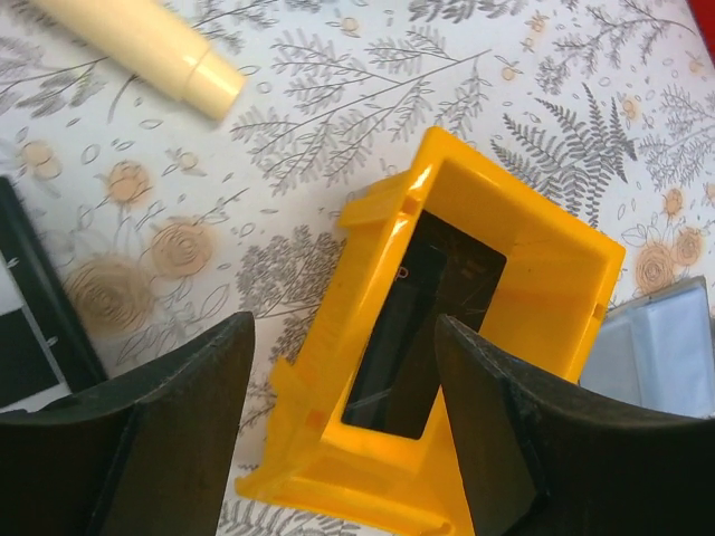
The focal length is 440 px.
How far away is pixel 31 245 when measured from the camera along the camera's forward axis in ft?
0.580

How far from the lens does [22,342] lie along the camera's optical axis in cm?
17.7

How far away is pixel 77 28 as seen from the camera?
184 millimetres

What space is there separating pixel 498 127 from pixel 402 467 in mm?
217

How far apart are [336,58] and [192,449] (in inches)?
8.45

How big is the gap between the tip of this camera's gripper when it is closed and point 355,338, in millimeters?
17

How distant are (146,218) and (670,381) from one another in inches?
14.44

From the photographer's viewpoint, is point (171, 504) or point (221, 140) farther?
point (221, 140)

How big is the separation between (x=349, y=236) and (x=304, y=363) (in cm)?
7.2

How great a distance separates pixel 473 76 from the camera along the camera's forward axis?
0.268 metres

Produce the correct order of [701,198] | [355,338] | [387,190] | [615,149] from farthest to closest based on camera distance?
[701,198] > [615,149] > [387,190] > [355,338]

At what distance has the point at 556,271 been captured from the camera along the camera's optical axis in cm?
23.0

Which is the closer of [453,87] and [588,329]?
[588,329]

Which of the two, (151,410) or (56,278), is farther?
(56,278)

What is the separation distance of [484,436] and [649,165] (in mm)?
319

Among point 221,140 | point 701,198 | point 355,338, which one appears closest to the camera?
point 355,338

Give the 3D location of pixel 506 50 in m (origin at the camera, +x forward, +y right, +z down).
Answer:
(0.276, 0.100, -0.140)

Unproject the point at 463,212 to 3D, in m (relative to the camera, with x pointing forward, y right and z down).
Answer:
(0.227, 0.059, -0.031)

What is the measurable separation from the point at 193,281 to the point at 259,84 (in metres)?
0.107

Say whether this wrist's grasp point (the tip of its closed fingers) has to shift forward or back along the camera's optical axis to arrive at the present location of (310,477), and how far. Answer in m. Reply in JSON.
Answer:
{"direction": "forward", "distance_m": 0.050}

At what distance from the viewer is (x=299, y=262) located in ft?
0.775

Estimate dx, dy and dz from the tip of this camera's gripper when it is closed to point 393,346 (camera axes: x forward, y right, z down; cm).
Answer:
(10.0, 2.7, 2.4)

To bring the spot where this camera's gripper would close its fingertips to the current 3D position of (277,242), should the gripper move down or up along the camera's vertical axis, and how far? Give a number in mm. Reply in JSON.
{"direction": "up", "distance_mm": 33}

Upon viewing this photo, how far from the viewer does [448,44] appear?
0.857 feet

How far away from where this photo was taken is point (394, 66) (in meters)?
0.250

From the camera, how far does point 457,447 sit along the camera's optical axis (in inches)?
4.70

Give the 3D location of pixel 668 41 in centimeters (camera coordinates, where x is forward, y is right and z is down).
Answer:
(32.4, 23.9, -17.2)
